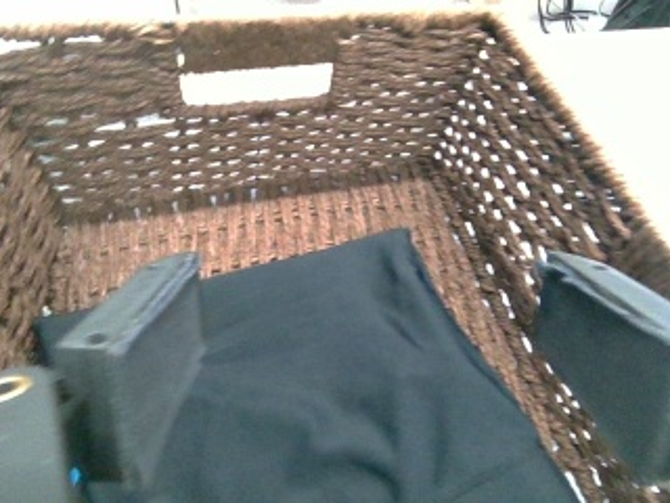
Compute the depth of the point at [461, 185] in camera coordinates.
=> 29.4 centimetres
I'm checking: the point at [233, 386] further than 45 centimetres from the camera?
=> No
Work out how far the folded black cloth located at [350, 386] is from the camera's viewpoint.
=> 22.4 centimetres
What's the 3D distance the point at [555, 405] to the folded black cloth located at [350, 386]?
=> 10.3 centimetres
